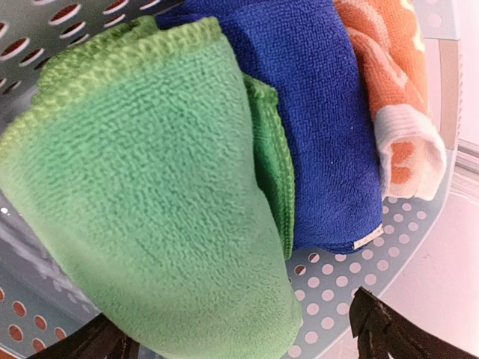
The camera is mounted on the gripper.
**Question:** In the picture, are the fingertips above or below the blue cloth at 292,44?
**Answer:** below

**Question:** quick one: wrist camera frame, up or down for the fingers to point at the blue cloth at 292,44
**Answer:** up

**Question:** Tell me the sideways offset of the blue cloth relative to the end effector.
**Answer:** 1.4 cm to the right

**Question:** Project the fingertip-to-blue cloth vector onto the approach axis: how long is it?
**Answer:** approx. 2.0 cm

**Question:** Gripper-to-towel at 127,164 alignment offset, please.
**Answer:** 2.6 cm to the left / 6.9 cm up

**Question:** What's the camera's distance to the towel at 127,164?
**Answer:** approx. 5.1 cm

